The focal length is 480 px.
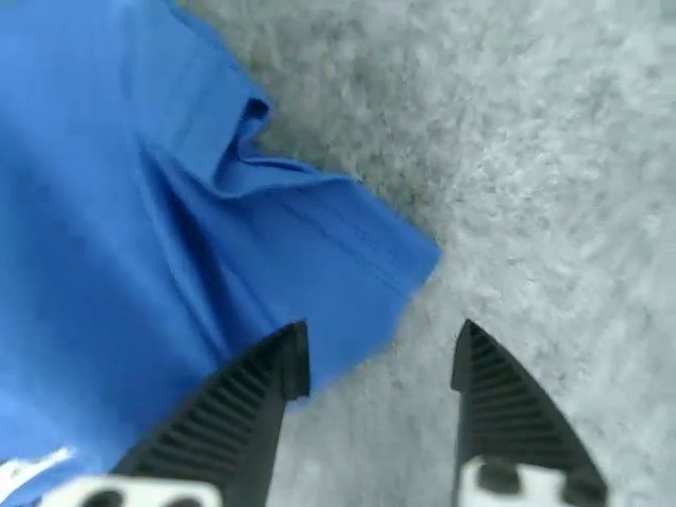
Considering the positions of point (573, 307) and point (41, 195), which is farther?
point (573, 307)

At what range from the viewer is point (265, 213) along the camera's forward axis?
132 millimetres

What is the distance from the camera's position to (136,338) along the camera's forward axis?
0.128 meters

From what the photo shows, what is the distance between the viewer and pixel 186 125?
11.7 centimetres

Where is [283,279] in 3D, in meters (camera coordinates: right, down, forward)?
(-0.015, 0.007, 0.136)

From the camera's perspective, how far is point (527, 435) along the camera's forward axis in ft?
0.286

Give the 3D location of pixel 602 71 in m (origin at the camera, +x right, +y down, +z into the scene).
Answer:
(0.076, -0.052, 0.136)

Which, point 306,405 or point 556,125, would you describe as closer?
point 556,125

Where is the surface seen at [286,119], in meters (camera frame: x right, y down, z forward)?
(-0.015, -0.040, 0.142)

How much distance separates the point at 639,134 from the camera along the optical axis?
13.9cm

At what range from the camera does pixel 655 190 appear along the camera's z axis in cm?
14.3

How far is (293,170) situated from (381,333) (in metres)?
0.058

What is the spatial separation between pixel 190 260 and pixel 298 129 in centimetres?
5.0

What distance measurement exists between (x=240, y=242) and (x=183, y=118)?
0.035m

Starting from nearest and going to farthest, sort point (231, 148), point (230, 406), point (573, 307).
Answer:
point (230, 406) < point (231, 148) < point (573, 307)

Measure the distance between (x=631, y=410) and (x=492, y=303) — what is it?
0.061m

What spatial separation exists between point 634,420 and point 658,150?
8.9 centimetres

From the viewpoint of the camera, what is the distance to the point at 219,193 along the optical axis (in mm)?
120

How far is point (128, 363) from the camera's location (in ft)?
0.419

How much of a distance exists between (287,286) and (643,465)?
0.139 m

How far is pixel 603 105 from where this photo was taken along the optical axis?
0.452 feet

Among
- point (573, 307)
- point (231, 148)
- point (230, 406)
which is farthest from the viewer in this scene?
point (573, 307)

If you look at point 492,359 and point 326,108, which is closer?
point 492,359
